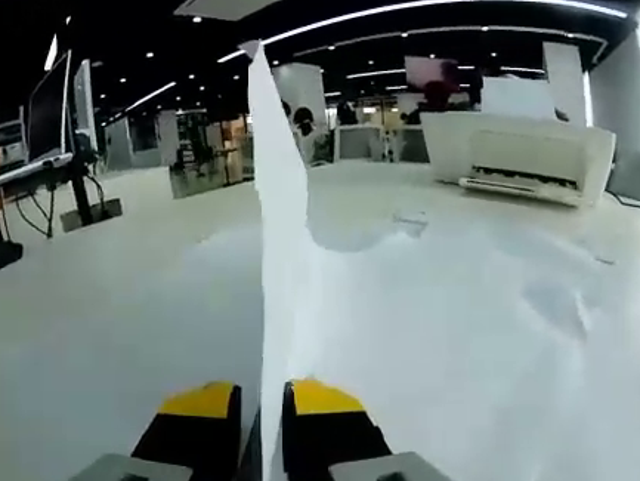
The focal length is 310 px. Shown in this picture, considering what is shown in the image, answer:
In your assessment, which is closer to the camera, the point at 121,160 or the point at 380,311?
the point at 380,311

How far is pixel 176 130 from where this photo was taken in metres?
4.620

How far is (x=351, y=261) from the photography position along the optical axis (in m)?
0.267

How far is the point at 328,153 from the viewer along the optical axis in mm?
2833

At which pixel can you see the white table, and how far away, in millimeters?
(36, 358), 126 millimeters

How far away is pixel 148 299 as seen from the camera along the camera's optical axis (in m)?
0.209

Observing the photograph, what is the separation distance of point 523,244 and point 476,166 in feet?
1.175

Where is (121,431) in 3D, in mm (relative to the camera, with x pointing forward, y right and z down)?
(96, -81, 84)

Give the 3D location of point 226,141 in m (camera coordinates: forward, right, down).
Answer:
(4.802, -1.492, -1.652)

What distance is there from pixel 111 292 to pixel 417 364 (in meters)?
0.239

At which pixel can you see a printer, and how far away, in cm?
[519, 150], 50.9 cm

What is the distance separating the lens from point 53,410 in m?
0.094

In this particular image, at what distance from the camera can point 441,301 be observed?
0.198m

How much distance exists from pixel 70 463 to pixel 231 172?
521.6cm

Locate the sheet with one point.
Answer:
(281, 239)

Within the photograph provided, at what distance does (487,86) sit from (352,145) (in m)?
1.876

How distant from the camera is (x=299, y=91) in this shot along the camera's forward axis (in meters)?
5.739

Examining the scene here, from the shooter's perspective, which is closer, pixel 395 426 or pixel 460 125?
pixel 395 426

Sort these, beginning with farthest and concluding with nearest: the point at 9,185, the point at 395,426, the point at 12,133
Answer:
the point at 12,133 > the point at 9,185 > the point at 395,426

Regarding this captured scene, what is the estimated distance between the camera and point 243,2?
2559mm
